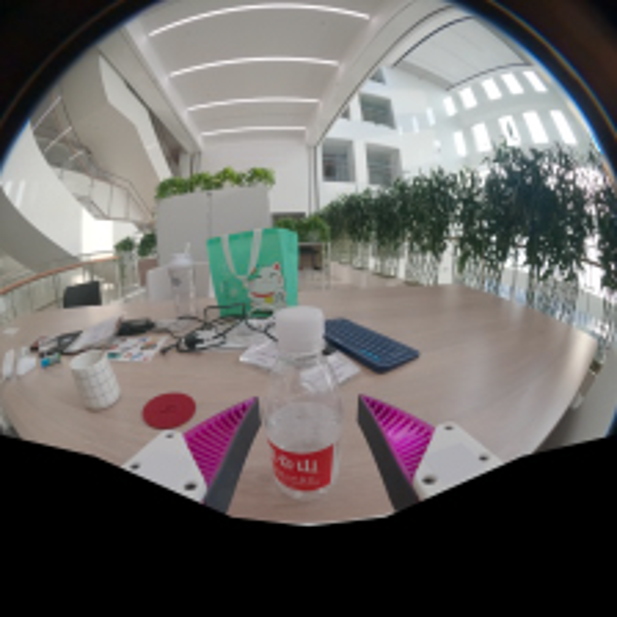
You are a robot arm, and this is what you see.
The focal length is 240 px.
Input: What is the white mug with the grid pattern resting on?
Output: The wooden table
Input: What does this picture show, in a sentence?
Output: It shows a gripper reaching toward a plastic bottle on a cluttered wooden table in a bright, plant-filled indoor space.
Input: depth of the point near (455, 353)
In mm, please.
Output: From the viewpoint of this photo, the point near (455, 353) is 438 mm away.
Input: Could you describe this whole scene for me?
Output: A gripper with magenta ribbed fingers is positioned around a clear plastic bottle with a white cap and red label on a wooden table. Around it are a checked mug, a red round coaster, a dark keyboard, tangled cables and a green bag with a cartoon cat on it. The setting is a bright modern interior with white walls, curved ceiling lights and rows of green plants.
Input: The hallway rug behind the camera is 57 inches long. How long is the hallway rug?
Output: 57 inches
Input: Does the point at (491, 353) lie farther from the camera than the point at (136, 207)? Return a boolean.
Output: false
